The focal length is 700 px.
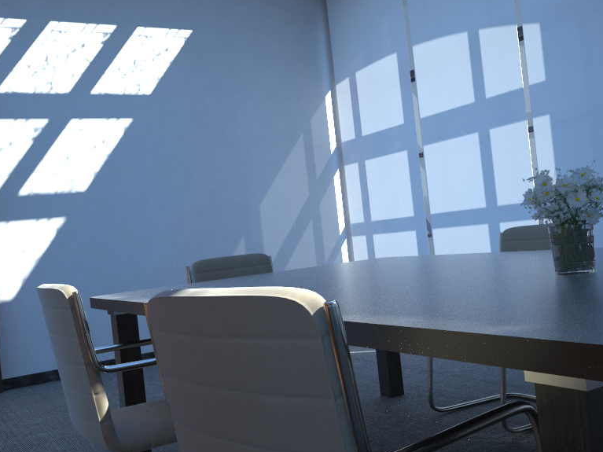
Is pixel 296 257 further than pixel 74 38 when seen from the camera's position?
Yes

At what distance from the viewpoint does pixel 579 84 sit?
15.9 feet

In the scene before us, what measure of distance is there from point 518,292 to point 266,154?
18.2 ft

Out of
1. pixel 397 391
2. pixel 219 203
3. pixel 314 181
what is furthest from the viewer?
pixel 314 181

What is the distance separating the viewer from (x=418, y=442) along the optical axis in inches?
44.3

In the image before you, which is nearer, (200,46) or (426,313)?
(426,313)

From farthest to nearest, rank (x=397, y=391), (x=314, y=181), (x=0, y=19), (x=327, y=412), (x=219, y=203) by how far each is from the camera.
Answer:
1. (x=314, y=181)
2. (x=219, y=203)
3. (x=0, y=19)
4. (x=397, y=391)
5. (x=327, y=412)

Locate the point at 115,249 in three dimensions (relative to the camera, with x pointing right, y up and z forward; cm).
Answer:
(-165, -21, 623)

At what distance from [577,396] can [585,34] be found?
170 inches

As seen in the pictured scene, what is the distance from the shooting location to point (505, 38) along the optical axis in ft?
17.7

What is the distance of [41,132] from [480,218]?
3784mm

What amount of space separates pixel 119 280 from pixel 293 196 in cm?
198

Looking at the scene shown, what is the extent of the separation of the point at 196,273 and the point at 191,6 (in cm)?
370

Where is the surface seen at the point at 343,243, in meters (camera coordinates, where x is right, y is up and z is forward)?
(0.46, -0.19, 7.46)

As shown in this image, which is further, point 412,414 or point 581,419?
point 412,414

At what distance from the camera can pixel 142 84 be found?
6.45m

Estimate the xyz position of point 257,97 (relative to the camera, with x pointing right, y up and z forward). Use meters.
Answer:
(-0.44, 1.29, 7.05)

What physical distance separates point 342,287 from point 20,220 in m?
4.30

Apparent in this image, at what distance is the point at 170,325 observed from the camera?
4.26 feet

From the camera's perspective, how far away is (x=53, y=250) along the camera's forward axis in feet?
19.6

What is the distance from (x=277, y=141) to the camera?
7135 mm

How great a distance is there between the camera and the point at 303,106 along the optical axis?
732cm

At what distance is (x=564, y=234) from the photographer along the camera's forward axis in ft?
6.30
